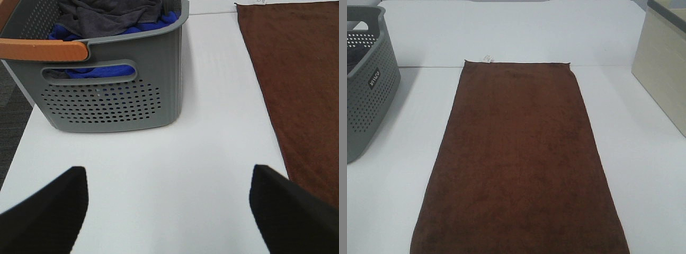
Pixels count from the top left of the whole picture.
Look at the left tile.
Estimate the distance from the camera to the orange-topped handle at (43, 50). In centimeters, please. Answer in a sentence.
=> The camera is separated from the orange-topped handle at (43, 50) by 29.6 cm.
Tell me how to nudge the arm so it's aiming right at the orange-topped handle at (43, 50). In centimeters, please. Answer in a sentence.
=> For a straight-on approach to the orange-topped handle at (43, 50), shift the end effector 13.8 cm to the left and 3.6 cm up.
